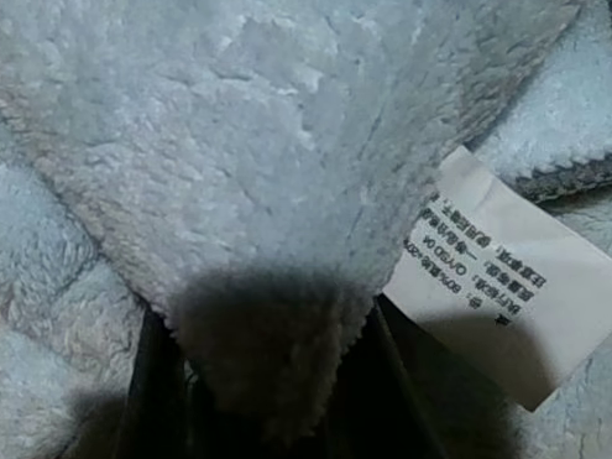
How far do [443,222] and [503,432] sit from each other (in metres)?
0.035

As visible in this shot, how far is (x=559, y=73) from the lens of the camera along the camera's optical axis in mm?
127

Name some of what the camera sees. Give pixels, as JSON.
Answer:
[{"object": "light grey fluffy cloth", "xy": [254, 53]}]

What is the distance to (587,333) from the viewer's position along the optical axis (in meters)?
0.122

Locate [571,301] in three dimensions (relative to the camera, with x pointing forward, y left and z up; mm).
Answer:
(121, -37, -10)

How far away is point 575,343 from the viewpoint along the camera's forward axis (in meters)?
0.122

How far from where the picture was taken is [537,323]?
12.2cm

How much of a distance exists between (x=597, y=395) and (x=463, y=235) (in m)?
0.035

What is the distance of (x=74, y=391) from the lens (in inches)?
4.52

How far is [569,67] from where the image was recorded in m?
0.127

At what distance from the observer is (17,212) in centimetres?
11.3

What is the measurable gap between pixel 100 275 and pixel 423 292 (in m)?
0.047

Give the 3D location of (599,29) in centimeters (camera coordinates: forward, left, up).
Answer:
(13.0, -4.3, 3.0)

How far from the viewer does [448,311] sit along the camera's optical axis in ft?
0.398
